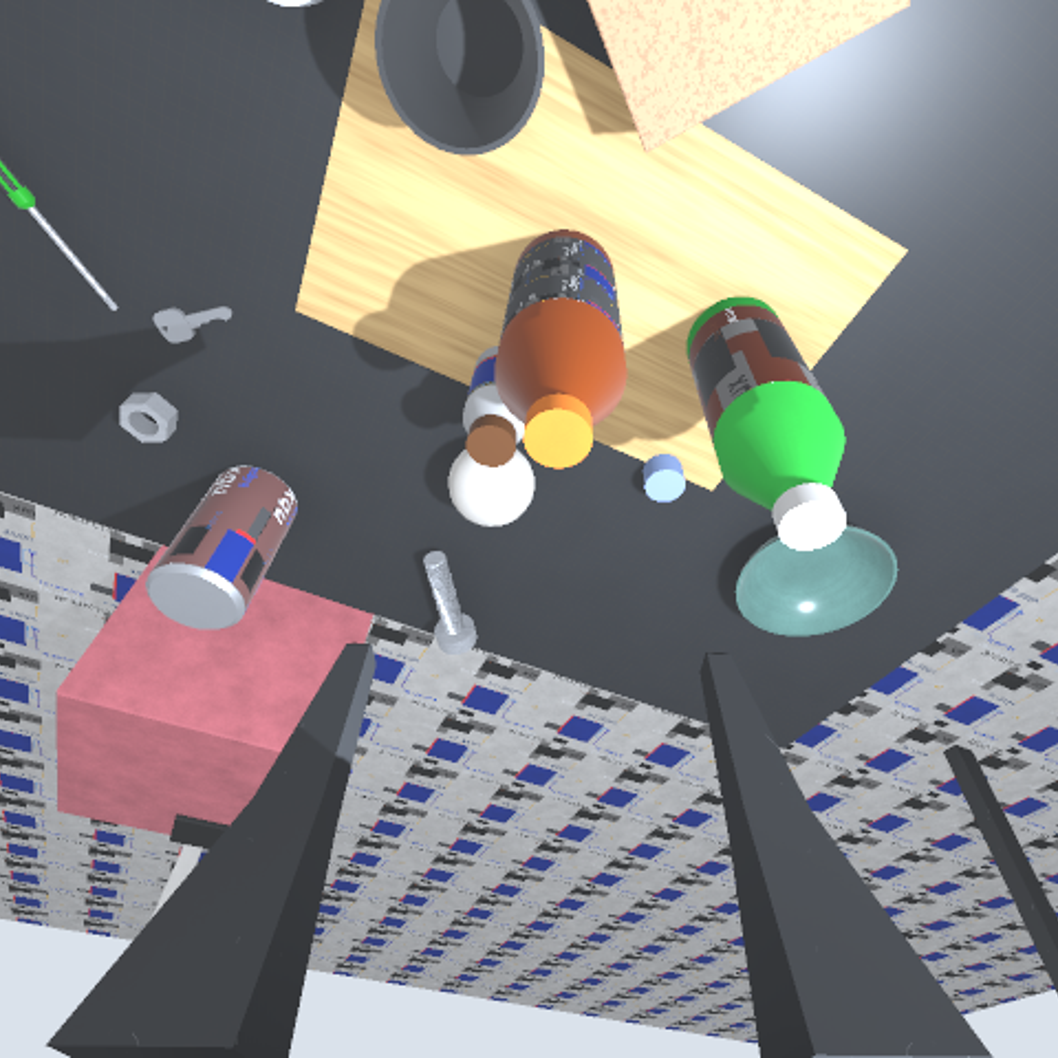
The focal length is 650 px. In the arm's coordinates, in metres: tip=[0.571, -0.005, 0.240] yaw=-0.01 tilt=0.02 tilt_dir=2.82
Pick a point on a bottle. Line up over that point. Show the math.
Bottle: pixel (560, 347)
Where the gripper would land: (562, 223)
Offset right in the image ≈ 0.002 m
Offset up in the image ≈ -0.012 m
Image right, in the arm's axes = (cos(yaw), sin(yaw)) = (cos(-0.01), sin(-0.01)) = (1.000, -0.010)
Image up, in the arm's axes = (-sin(yaw), cos(yaw)) = (0.010, 1.000)
Move = offset right × image right + offset up × image up = 0.002 × (1.000, -0.010) + (-0.012) × (0.010, 1.000) = (0.002, -0.012) m
New position = tip + move = (0.571, -0.005) + (0.002, -0.012) = (0.573, -0.017) m
Length of the move = √(0.002² + (-0.012)²) = 0.012 m
Already lined up (within 0.02 m)? 0.012 < 0.02, so yes
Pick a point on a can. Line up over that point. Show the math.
Can: pixel (223, 549)
Where the gripper would land: (562, 223)
Offset right in the image ≈ -0.228 m
Offset up in the image ≈ -0.197 m
Image right, in the arm's axes = (cos(yaw), sin(yaw)) = (cos(-0.01), sin(-0.01)) = (1.000, -0.010)
Image up, in the arm's axes = (-sin(yaw), cos(yaw)) = (0.010, 1.000)
Move = offset right × image right + offset up × image up = -0.228 × (1.000, -0.010) + (-0.197) × (0.010, 1.000) = (-0.230, -0.195) m
New position = tip + move = (0.571, -0.005) + (-0.230, -0.195) = (0.341, -0.200) m
Length of the move = √((-0.230)² + (-0.195)²) = 0.302 m
Already lined up (within 0.02 m)? 0.302 ≥ 0.02, so no
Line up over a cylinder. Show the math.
Cylinder: pixel (664, 477)
Where the gripper would land: (562, 223)
Offset right in the image ≈ 0.086 m
Offset up in the image ≈ -0.173 m
Image right, in the arm's axes = (cos(yaw), sin(yaw)) = (cos(-0.01), sin(-0.01)) = (1.000, -0.010)
Image up, in the arm's axes = (-sin(yaw), cos(yaw)) = (0.010, 1.000)
Move = offset right × image right + offset up × image up = 0.086 × (1.000, -0.010) + (-0.173) × (0.010, 1.000) = (0.084, -0.174) m
New position = tip + move = (0.571, -0.005) + (0.084, -0.174) = (0.655, -0.179) m
Length of the move = √(0.084² + (-0.174)²) = 0.193 m
Already lined up (within 0.02 m)? 0.193 ≥ 0.02, so no
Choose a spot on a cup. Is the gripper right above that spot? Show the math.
Cup: pixel (461, 69)
Where the gripper would land: (562, 223)
Offset right in the image ≈ -0.057 m
Offset up in the image ≈ 0.076 m
Image right, in the arm's axes = (cos(yaw), sin(yaw)) = (cos(-0.01), sin(-0.01)) = (1.000, -0.010)
Image up, in the arm's axes = (-sin(yaw), cos(yaw)) = (0.010, 1.000)
Move = offset right × image right + offset up × image up = -0.057 × (1.000, -0.010) + 0.076 × (0.010, 1.000) = (-0.056, 0.077) m
New position = tip + move = (0.571, -0.005) + (-0.056, 0.077) = (0.515, 0.072) m
Length of the move = √((-0.056)² + 0.077²) = 0.095 m
Lined up (within 0.02 m)? 0.095 ≥ 0.02, so no
